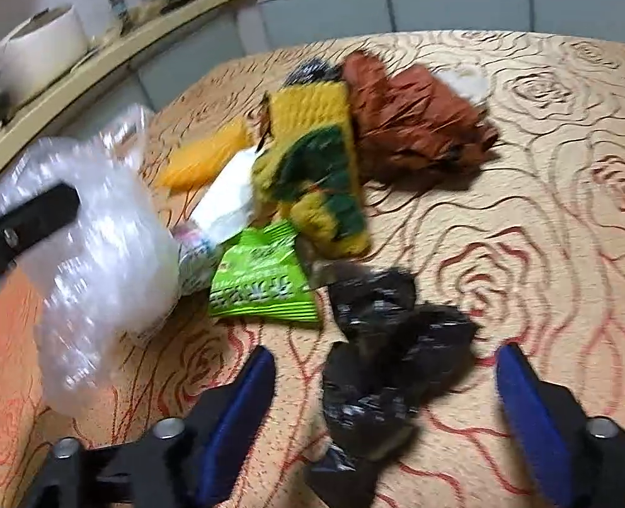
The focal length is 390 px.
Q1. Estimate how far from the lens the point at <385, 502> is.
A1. 11.7 centimeters.

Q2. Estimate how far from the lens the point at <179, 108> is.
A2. 48.8 centimeters.

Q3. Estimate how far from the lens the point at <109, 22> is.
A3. 88.3 centimeters.

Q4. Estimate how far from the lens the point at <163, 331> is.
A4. 20.9 centimeters.

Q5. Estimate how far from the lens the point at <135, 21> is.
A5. 94.7 centimeters.

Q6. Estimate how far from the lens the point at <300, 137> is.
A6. 18.1 centimeters.

